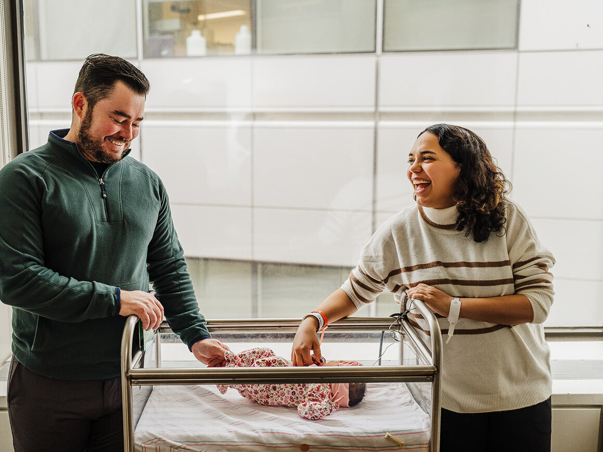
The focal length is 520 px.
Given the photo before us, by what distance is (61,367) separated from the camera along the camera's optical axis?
136 centimetres

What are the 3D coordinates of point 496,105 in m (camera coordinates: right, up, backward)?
(0.87, 0.54, -2.34)

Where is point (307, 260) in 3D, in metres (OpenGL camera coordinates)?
(0.03, -0.17, -2.50)

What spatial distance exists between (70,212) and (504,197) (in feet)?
3.88

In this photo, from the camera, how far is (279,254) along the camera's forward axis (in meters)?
2.50

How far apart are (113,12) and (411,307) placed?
1847 millimetres

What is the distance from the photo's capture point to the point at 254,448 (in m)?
1.29

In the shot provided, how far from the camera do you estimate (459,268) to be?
1473 millimetres

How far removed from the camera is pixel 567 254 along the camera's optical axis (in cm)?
244

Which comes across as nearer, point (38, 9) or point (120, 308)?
point (120, 308)

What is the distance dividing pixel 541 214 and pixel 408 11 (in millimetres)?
1099

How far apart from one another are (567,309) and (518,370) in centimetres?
121

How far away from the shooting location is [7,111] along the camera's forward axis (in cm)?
217

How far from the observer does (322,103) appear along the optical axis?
237 cm

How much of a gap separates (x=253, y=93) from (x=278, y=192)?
1.53ft

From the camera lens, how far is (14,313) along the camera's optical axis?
1.46m

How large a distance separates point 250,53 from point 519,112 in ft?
4.04

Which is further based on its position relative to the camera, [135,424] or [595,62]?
[595,62]

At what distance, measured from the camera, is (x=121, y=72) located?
134 centimetres

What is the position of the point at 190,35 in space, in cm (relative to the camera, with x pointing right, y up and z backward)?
(-50, 86, -235)

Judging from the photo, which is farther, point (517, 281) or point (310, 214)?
point (310, 214)
